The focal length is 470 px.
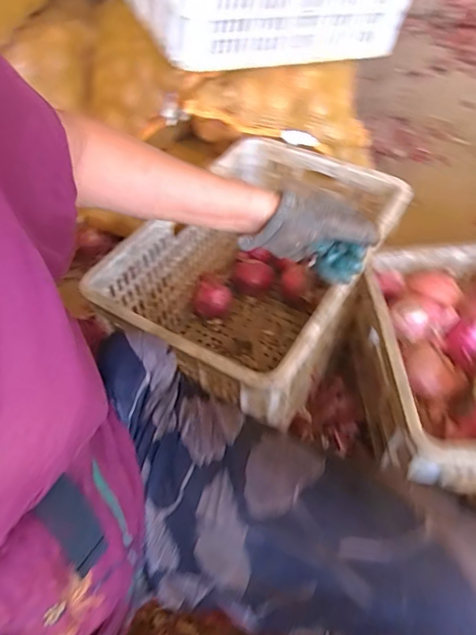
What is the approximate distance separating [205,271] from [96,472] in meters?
0.684

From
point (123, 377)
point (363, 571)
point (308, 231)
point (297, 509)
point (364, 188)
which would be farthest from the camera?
point (364, 188)

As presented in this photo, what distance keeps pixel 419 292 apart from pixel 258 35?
57.4cm

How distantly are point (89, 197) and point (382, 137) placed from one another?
125.1 cm

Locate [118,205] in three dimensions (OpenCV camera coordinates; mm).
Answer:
(-125, -117, 490)

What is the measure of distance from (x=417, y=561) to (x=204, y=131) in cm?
93.2

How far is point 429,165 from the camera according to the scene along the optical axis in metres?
1.395

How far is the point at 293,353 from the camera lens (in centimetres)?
62.9

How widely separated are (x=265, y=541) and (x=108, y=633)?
149 mm

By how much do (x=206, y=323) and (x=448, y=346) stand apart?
50.4 cm

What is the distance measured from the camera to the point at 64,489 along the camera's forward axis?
34.2 cm

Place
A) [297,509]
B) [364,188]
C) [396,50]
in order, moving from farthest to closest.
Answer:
[396,50] > [364,188] > [297,509]

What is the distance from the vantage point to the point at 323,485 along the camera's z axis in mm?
363

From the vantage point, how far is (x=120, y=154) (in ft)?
1.527

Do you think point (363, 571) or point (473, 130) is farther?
point (473, 130)

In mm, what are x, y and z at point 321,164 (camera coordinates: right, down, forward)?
(166, -303, 934)

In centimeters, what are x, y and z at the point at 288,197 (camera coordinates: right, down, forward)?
(5.5, -12.9, 50.7)

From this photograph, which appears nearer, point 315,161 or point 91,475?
point 91,475

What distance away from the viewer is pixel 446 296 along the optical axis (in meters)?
0.739

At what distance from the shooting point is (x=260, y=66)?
94.2cm

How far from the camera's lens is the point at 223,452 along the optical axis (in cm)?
39.4

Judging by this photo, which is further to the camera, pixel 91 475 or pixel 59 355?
pixel 91 475

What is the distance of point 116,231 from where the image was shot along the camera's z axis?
115.7 cm
